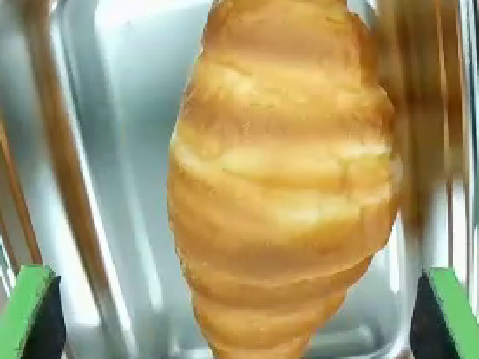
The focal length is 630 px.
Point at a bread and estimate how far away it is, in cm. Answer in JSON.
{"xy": [283, 153], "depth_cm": 16.0}
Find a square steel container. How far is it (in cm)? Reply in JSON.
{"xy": [23, 111], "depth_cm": 17.2}
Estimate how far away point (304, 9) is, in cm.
16.3
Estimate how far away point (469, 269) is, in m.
0.157
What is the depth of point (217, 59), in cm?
16.7
